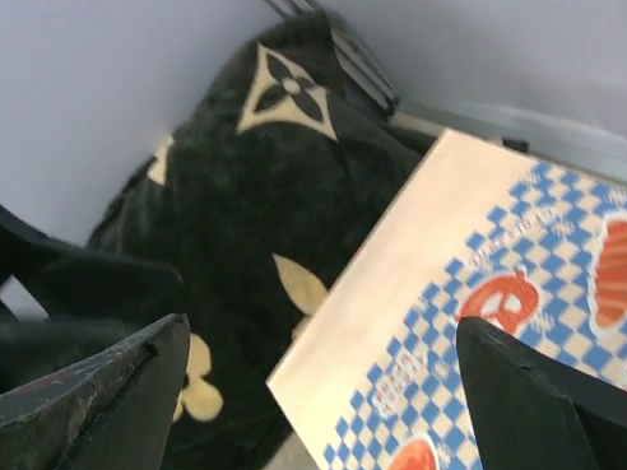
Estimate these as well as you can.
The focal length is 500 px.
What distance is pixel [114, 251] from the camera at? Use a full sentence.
Relative to the camera, pixel [114, 251] sits at a depth of 57.2 cm.

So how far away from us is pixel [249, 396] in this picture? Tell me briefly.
The depth at pixel [249, 396] is 55.3 cm.

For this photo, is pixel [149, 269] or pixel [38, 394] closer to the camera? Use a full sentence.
Between pixel [149, 269] and pixel [38, 394], the one that comes first in depth is pixel [38, 394].

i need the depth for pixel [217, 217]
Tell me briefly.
The image puts pixel [217, 217] at a depth of 53.7 cm.

